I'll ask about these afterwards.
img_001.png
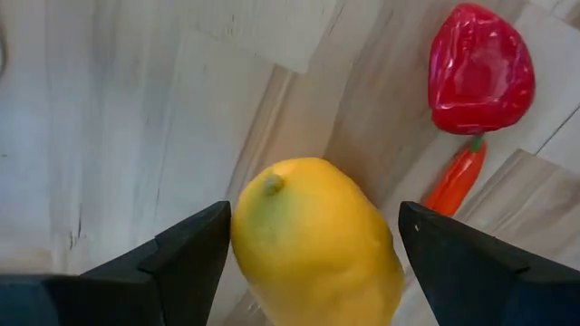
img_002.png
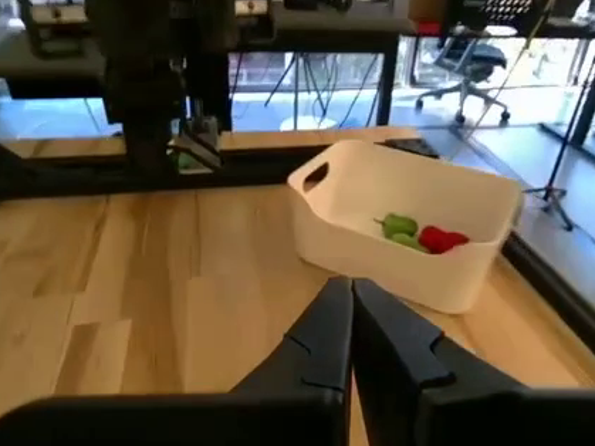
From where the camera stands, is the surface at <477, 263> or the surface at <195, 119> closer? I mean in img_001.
the surface at <477, 263>
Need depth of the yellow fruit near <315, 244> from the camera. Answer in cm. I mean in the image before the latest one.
9.3 cm
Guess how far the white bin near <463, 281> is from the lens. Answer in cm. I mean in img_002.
37.2 cm
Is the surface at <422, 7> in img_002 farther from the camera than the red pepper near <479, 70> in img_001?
yes
